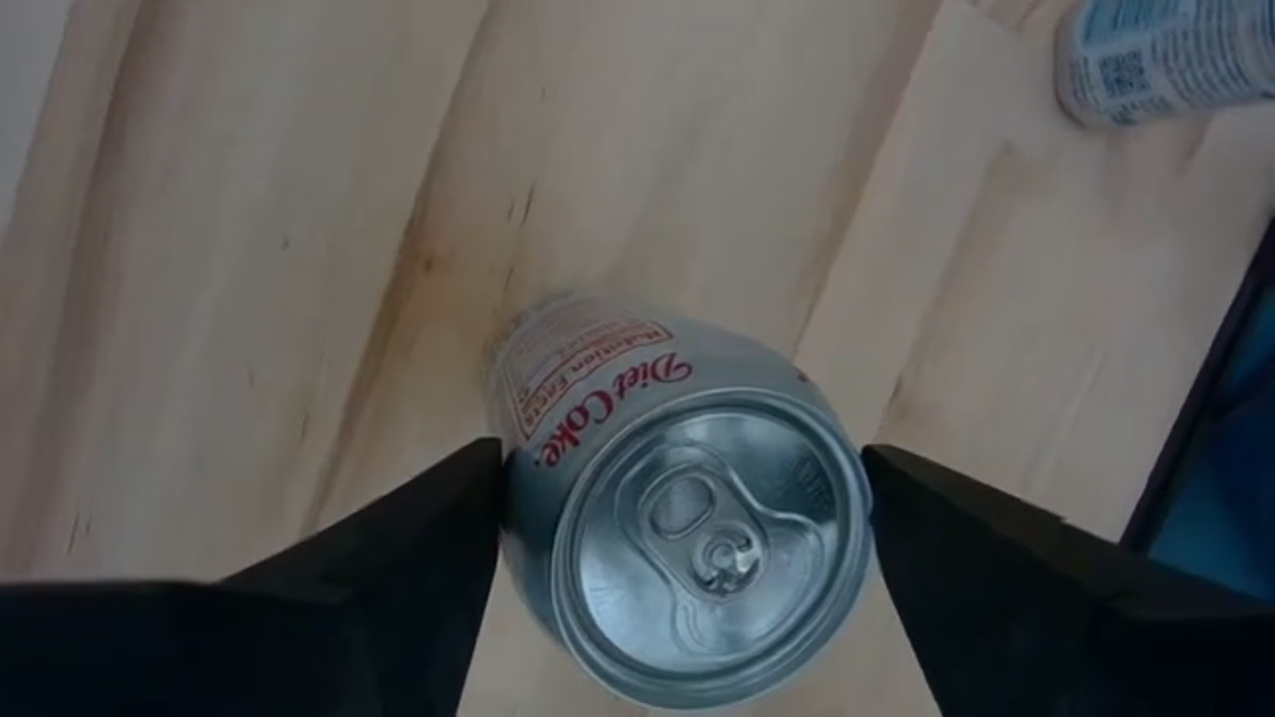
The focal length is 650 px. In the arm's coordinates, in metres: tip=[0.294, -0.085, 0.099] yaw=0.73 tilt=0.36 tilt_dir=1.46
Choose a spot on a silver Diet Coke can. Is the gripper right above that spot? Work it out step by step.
Silver Diet Coke can: at (698, 522)
Where the gripper would land: (701, 477)
Gap right in the image ≈ -0.003 m
Gap up in the image ≈ -0.006 m
Image right, in the arm's axes = (cos(yaw), sin(yaw)) = (cos(0.73), sin(0.73)) = (0.745, 0.667)
Image up, in the arm's axes = (-sin(yaw), cos(yaw)) = (-0.667, 0.745)
Move = gap right × image right + gap up × image up = -0.003 × (0.745, 0.667) + (-0.006) × (-0.667, 0.745) = (0.002, -0.006) m
Target = tip + move = (0.294, -0.085) + (0.002, -0.006) = (0.296, -0.091) m
Distance to move = √(0.002² + (-0.006)²) = 0.006 m
Lined up (within 0.02 m)? 0.006 < 0.02, so yes
